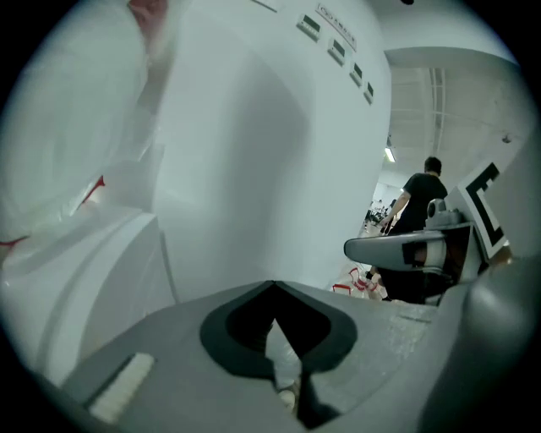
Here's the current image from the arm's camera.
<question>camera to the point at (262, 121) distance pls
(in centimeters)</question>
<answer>22.8 cm</answer>
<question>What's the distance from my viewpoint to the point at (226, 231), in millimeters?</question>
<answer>284 mm</answer>
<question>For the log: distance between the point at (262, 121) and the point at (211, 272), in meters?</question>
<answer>0.380 m</answer>
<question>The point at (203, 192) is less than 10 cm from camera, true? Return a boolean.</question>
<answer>False</answer>
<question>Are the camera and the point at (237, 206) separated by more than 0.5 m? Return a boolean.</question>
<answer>False</answer>
